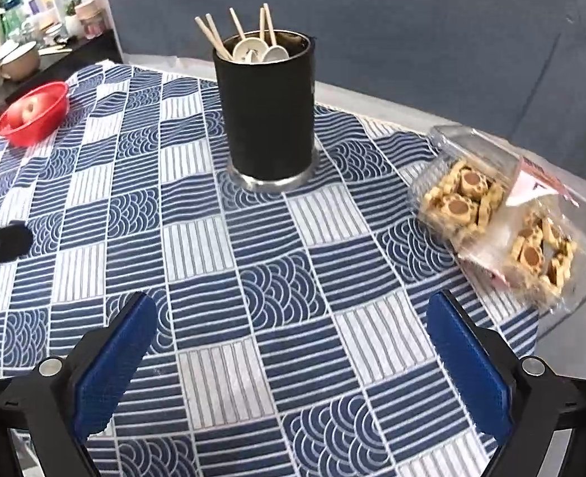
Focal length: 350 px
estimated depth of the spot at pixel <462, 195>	0.355 m
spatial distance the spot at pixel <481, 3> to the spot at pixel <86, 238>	0.571 m
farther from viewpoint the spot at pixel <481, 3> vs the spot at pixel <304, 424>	the spot at pixel <481, 3>
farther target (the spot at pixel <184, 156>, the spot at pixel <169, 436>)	the spot at pixel <184, 156>
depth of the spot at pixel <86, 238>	0.369 m
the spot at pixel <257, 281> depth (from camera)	0.333 m
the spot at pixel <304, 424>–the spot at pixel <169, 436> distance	0.113 m
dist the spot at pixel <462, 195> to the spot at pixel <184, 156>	0.361 m
